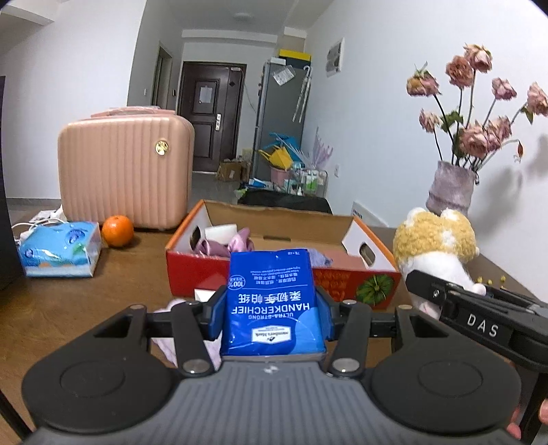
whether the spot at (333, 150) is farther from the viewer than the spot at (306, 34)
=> No
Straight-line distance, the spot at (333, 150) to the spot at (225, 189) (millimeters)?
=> 2221mm
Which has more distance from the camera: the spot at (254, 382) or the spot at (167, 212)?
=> The spot at (167, 212)
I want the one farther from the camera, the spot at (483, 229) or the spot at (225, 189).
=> The spot at (225, 189)
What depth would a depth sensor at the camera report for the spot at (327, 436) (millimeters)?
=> 37mm
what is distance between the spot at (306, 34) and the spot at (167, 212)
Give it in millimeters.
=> 3747mm
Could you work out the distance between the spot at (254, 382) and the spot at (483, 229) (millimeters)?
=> 912mm
